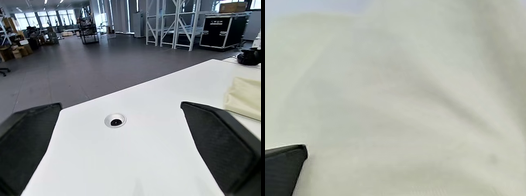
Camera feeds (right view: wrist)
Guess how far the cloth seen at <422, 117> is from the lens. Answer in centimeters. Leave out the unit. 10.0
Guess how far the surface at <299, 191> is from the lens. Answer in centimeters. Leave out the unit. 8.8
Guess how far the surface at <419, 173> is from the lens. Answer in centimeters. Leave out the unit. 8.0
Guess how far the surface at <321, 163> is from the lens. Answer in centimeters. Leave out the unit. 9.4
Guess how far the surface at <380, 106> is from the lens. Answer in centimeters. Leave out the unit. 10.7
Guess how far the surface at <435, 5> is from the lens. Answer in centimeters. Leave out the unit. 15.6
